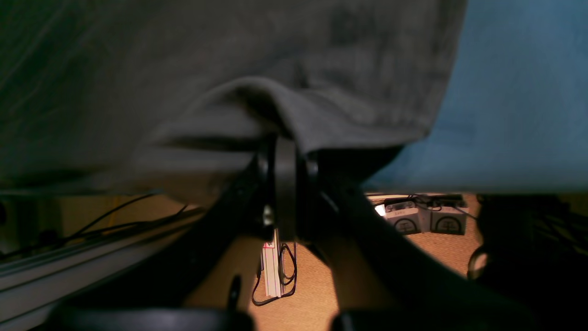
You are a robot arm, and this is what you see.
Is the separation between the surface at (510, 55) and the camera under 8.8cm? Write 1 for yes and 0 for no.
0

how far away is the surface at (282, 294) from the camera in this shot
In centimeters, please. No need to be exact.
about 93cm

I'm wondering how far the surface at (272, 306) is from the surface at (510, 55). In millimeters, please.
about 1049mm

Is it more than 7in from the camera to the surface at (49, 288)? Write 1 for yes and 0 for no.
1

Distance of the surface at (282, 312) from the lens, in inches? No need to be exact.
about 38in

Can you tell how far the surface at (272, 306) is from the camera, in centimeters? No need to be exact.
about 97cm

